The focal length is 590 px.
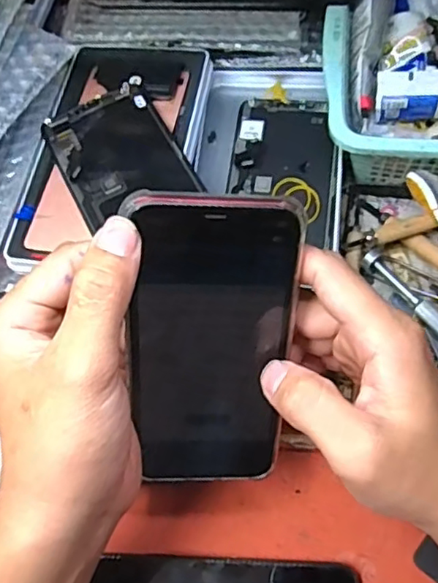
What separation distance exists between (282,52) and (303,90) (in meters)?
0.030

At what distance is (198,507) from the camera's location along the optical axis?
34.6 cm

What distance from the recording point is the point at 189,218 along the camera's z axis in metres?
0.245

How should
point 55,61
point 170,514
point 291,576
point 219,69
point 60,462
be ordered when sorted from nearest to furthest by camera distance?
point 60,462
point 291,576
point 170,514
point 55,61
point 219,69

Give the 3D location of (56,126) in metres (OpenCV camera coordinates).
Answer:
(-0.107, -0.109, 0.401)

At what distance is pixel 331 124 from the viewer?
37.9cm

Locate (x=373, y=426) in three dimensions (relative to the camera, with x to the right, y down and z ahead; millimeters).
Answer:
(62, 54, 229)

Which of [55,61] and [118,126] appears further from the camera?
[118,126]

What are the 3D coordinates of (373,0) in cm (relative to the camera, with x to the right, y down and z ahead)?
(10.4, -19.5, 41.1)

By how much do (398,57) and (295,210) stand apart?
24.3 cm

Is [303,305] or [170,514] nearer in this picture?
[303,305]

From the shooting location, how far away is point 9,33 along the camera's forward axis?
38.3 centimetres

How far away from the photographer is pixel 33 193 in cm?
38.4

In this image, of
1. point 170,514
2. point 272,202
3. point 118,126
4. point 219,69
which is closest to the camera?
point 272,202

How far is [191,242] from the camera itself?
0.252 meters

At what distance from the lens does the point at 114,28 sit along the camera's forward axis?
0.436m

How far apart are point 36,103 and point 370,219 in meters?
0.242

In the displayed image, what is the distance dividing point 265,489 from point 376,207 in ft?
0.709

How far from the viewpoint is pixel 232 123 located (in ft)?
1.415

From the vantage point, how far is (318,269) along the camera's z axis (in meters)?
0.256

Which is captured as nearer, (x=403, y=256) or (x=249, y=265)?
(x=249, y=265)

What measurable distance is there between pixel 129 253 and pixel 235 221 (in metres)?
0.046

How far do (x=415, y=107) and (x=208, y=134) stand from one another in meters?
0.143
